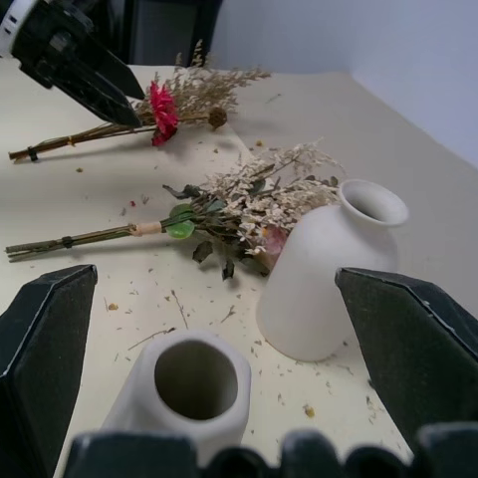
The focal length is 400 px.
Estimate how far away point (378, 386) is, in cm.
8.6
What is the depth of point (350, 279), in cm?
9.9
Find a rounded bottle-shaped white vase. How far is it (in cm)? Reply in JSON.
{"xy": [302, 314], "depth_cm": 28.9}
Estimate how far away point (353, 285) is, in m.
0.097
